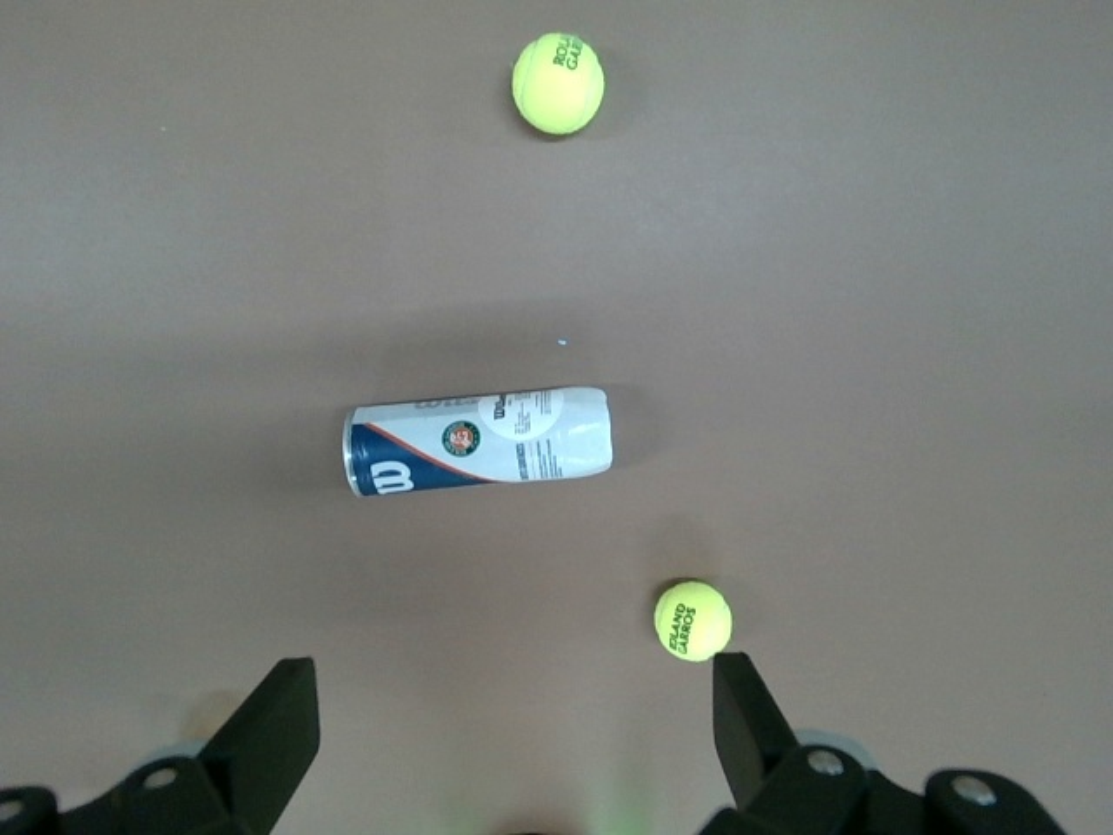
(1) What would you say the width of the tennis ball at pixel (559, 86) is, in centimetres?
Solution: About 6.7 centimetres across.
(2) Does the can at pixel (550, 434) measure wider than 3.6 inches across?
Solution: No.
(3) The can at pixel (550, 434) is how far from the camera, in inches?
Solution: I'd estimate 20.9 inches.
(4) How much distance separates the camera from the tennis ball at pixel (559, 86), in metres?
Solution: 0.480 metres.
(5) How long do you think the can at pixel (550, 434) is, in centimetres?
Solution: It's about 21.0 centimetres long.
